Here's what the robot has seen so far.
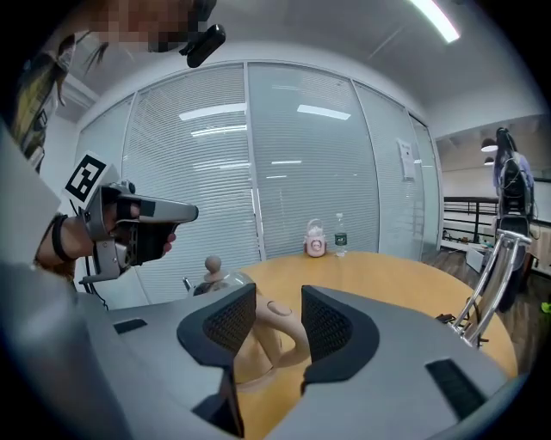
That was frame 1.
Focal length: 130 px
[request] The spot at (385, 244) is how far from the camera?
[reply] Approximately 107.2 cm.
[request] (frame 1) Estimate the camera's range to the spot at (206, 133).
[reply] Approximately 72.8 cm.
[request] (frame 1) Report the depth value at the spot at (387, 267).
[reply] Approximately 43.1 cm.
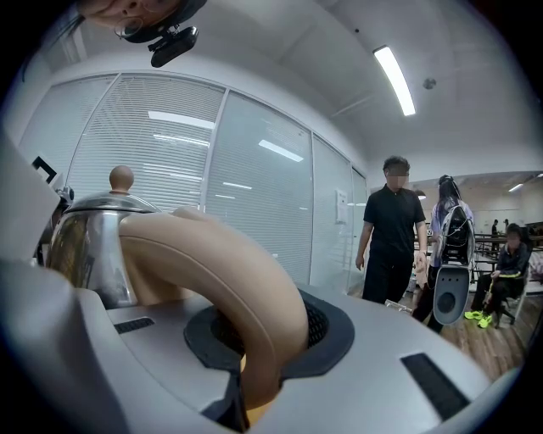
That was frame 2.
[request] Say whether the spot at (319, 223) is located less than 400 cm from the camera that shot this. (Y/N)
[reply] Y.
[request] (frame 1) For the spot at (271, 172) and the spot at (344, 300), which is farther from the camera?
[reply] The spot at (271, 172).
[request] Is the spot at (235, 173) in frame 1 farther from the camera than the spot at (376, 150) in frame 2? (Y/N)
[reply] N.
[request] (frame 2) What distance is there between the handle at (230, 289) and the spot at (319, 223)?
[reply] Approximately 148.1 cm.
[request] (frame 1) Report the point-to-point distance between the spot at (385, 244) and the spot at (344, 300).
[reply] Approximately 146.6 cm.
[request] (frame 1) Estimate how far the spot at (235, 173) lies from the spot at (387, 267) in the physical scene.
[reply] Approximately 96.1 cm.
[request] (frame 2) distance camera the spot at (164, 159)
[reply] Approximately 64.0 cm.
